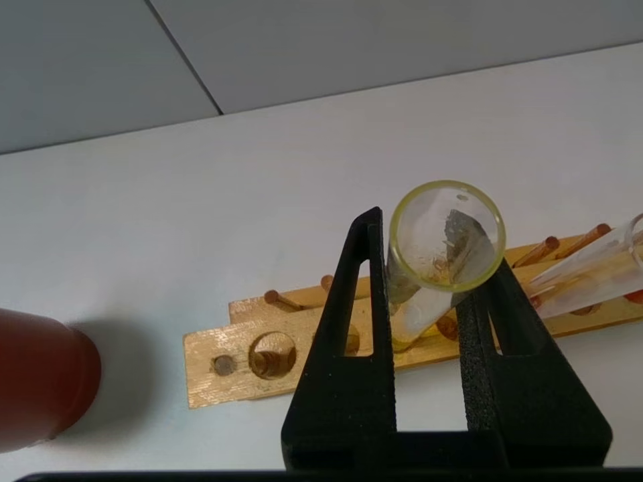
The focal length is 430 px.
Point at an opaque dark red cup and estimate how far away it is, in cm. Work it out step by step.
Location: (27, 359)
Endpoints: (29, 314), (29, 445)
Size in the image = 445 - 314 = 131 px
Physical size ≈ 7.5 cm
Distance from the camera = focal length × physical size / size in the image = 430 × 7.5 / 131 = 24.6 cm
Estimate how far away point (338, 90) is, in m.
0.35
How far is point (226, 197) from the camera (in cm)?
33.0
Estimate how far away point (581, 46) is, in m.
0.36
